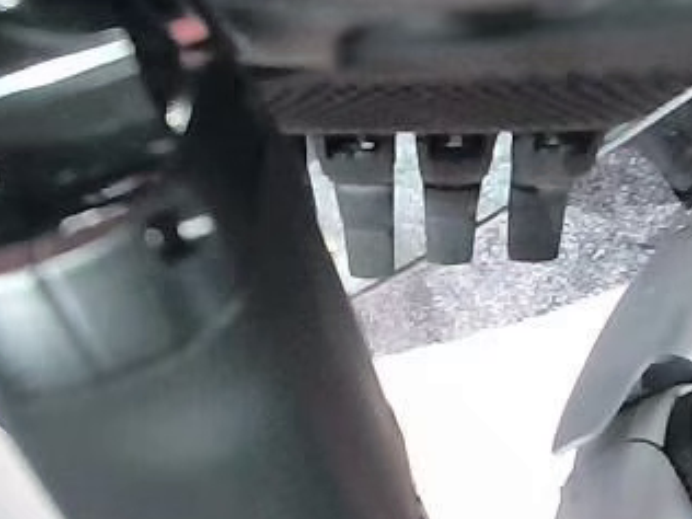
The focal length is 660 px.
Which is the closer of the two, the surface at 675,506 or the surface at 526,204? the surface at 526,204
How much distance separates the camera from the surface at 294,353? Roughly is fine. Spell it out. sixty-three millimetres
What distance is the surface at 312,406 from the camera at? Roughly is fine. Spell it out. sixty-four millimetres
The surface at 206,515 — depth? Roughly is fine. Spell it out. sixty-three millimetres
